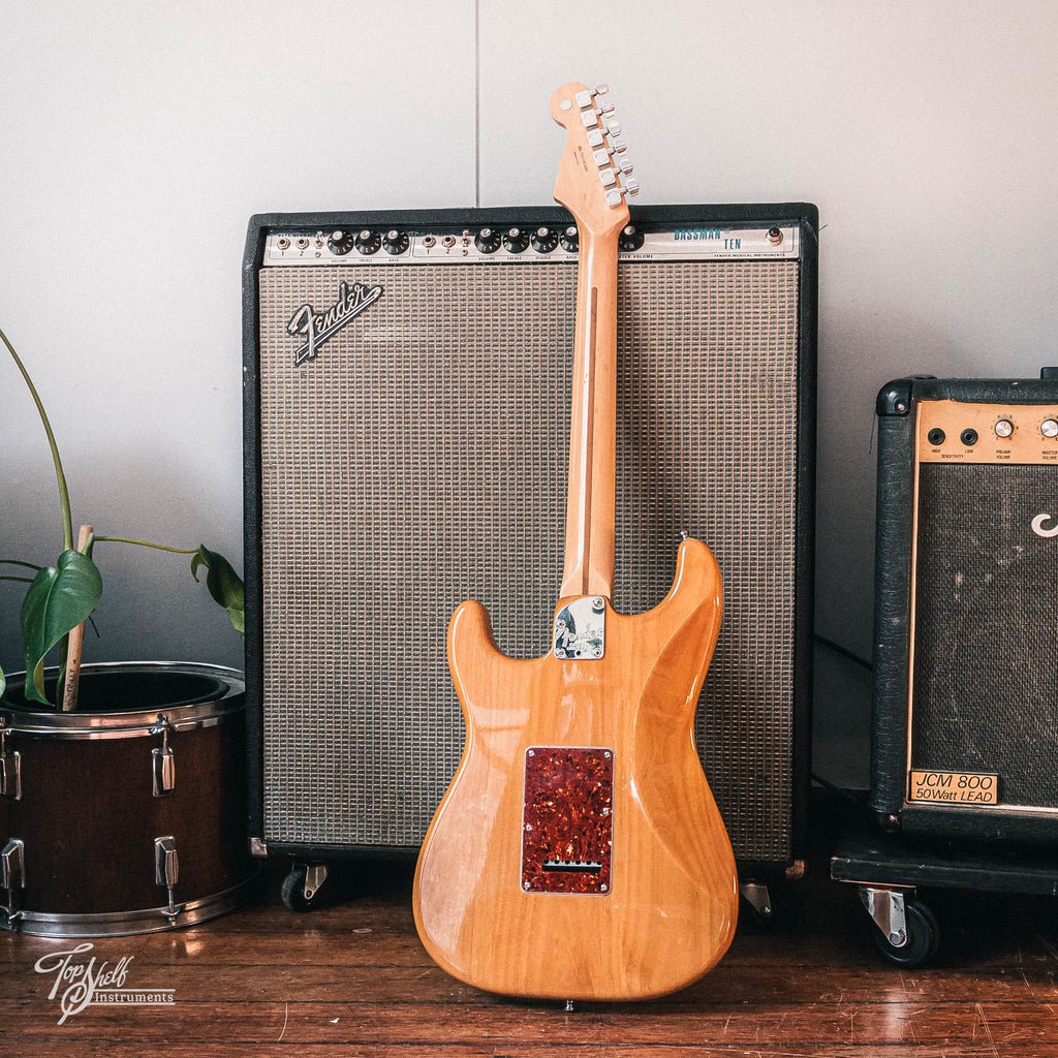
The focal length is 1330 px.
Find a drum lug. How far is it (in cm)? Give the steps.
Location: (167, 872)
Endpoints: (164, 837), (173, 920)
Size in pixels = √((173 − 164)² + (920 − 837)²) = 83 px
Physical size ≈ 9.4 cm
Distance from the camera = focal length × physical size / size in pixels = 1330 × 9.4 / 83 = 150.6 cm
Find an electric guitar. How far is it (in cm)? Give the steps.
Location: (584, 718)
Endpoints: (571, 998), (603, 90)
Size in pixels = √((603 − 571)² + (998 − 90)²) = 909 px
Physical size ≈ 92.7 cm
Distance from the camera = focal length × physical size / size in pixels = 1330 × 92.7 / 909 = 135.6 cm
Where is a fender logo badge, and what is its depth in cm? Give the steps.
Location: (329, 317)
Endpoints: (294, 350), (378, 285)
Size in pixels = √((378 − 294)² + (350 − 285)²) = 106 px
Physical size ≈ 12.3 cm
Distance from the camera = focal length × physical size / size in pixels = 1330 × 12.3 / 106 = 154.3 cm
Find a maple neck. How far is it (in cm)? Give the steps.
Location: (593, 328)
Endpoints: (593, 595), (598, 87)
Size in pixels = √((598 − 593)² + (595 − 87)²) = 508 px
Physical size ≈ 56.4 cm
Distance from the camera = focal length × physical size / size in pixels = 1330 × 56.4 / 508 = 147.7 cm
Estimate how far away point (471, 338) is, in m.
1.527
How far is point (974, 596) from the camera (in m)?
1.413
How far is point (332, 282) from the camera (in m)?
1.540
